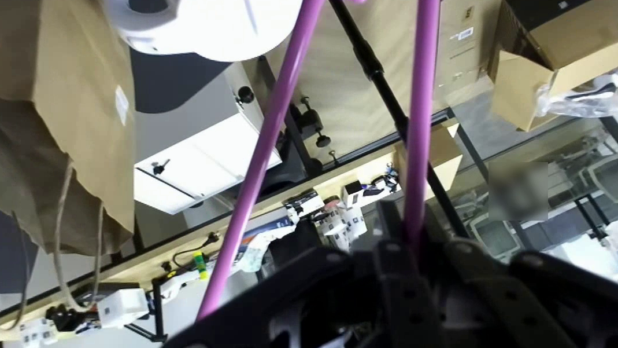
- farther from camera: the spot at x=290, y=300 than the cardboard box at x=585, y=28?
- No
